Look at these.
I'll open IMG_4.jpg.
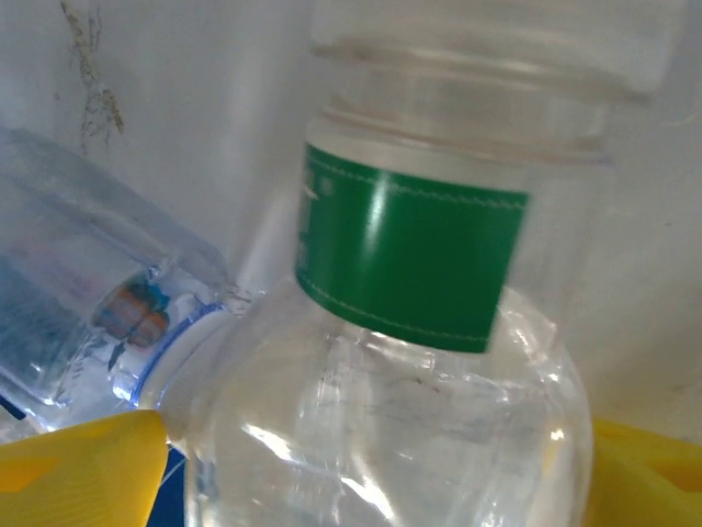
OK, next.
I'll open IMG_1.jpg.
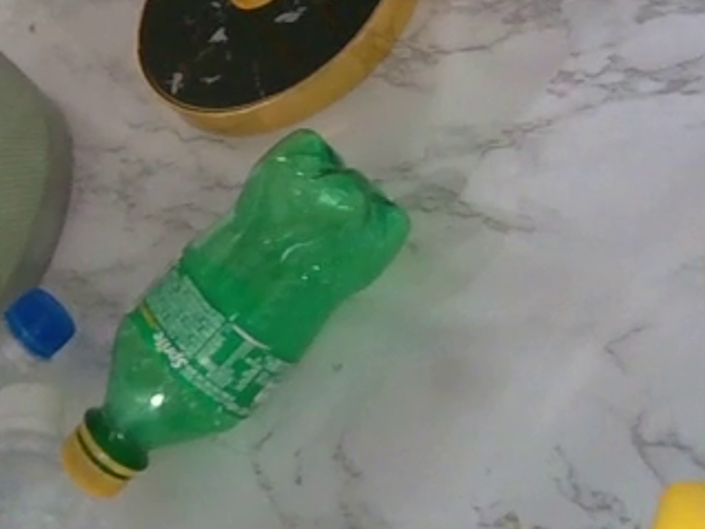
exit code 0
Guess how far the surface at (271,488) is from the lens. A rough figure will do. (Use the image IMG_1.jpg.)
approximately 0.34 metres
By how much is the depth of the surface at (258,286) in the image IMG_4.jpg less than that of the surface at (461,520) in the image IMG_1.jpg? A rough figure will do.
0.18 metres
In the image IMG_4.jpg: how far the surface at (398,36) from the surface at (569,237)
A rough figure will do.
approximately 0.05 metres
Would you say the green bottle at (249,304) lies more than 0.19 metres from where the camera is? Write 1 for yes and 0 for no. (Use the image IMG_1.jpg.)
1
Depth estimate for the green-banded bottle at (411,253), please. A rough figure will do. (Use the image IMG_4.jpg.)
approximately 0.07 metres
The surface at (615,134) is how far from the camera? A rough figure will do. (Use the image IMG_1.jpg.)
approximately 0.33 metres
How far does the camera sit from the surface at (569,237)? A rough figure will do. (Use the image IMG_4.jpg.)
approximately 0.08 metres
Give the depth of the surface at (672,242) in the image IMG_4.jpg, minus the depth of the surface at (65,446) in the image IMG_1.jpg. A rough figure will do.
-0.27 metres
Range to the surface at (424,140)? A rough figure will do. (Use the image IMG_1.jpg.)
approximately 0.37 metres
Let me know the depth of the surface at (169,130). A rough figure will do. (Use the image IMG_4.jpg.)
approximately 0.11 metres
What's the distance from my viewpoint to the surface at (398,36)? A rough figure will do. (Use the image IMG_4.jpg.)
approximately 0.07 metres
